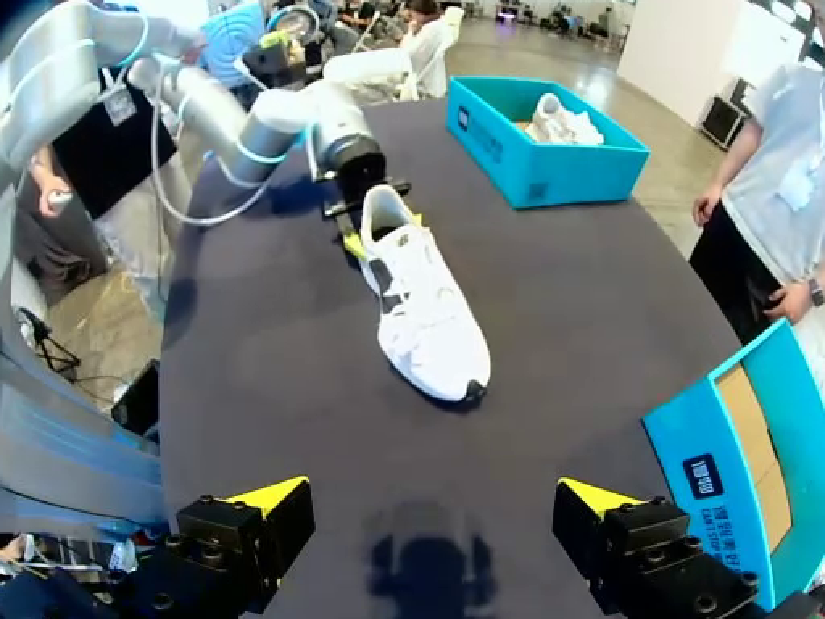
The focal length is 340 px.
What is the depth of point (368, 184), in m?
0.446
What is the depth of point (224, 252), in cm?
50.0
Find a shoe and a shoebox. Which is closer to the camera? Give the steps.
Shoe: at (429, 334), depth ≈ 36.1 cm
Shoebox: at (535, 174), depth ≈ 49.0 cm
Comparison: 36.1 < 49.0
Closer to the camera: shoe
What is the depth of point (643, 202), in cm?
182.6
